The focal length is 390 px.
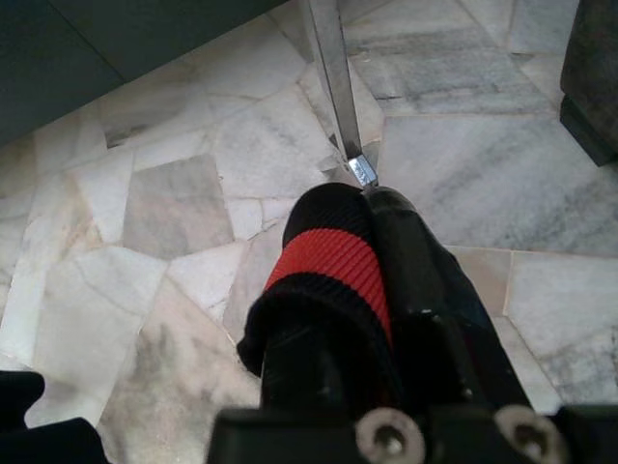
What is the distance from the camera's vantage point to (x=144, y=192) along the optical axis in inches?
38.34

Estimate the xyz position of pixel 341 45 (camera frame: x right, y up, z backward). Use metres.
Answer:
(0.023, 0.131, -0.282)

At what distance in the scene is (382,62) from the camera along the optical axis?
923mm

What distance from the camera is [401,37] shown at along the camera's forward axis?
0.935 metres

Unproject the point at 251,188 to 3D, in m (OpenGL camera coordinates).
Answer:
(-0.133, 0.087, -0.895)

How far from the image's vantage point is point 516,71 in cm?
82.6

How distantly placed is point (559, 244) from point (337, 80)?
578 millimetres

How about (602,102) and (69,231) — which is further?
(69,231)

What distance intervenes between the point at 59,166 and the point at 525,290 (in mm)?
1188

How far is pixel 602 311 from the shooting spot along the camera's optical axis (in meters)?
0.633

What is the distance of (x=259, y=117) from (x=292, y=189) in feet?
0.752

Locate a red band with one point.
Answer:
(333, 255)

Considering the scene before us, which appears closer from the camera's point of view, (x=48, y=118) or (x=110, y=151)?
(x=48, y=118)

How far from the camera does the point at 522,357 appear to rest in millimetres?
639

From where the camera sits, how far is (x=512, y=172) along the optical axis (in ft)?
2.466

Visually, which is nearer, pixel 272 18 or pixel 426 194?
pixel 426 194

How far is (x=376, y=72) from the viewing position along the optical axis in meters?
0.917

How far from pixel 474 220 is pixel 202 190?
60.4cm
